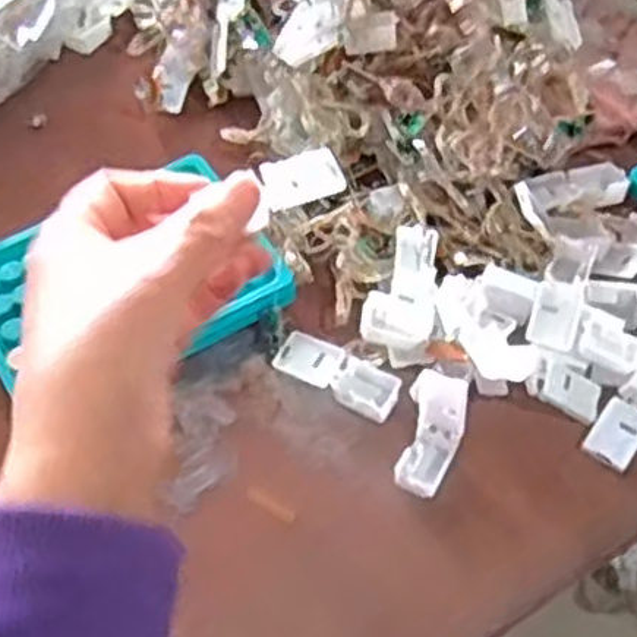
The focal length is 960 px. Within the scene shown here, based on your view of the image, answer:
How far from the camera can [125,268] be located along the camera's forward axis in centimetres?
31.9

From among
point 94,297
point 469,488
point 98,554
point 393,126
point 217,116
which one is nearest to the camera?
point 98,554

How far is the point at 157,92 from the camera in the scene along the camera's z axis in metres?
0.512

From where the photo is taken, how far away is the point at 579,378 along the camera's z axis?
1.325ft

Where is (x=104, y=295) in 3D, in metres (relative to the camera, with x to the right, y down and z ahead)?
(-0.069, -0.007, 0.311)

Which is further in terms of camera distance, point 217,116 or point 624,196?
point 217,116

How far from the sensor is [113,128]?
0.520 m

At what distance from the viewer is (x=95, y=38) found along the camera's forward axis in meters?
0.554

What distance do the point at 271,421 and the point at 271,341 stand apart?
0.120ft

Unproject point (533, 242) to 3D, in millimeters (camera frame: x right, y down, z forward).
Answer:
(96, -33, 428)

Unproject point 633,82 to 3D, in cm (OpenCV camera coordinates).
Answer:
(16.5, -12.3, 51.2)

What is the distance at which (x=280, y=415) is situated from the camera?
0.409m

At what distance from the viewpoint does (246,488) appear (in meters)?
0.389

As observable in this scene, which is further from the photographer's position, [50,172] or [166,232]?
[50,172]

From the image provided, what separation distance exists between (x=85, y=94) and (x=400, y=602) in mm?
333

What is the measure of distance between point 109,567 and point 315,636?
109 millimetres

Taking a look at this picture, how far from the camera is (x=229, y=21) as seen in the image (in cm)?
50.6

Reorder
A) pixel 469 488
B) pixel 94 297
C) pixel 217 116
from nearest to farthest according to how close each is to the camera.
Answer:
pixel 94 297 < pixel 469 488 < pixel 217 116

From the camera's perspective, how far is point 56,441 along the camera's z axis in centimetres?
28.0

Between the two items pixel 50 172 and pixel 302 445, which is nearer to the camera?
pixel 302 445

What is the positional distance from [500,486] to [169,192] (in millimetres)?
176

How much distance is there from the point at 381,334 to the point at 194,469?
0.097 metres

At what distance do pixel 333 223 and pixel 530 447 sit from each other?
13.7 cm
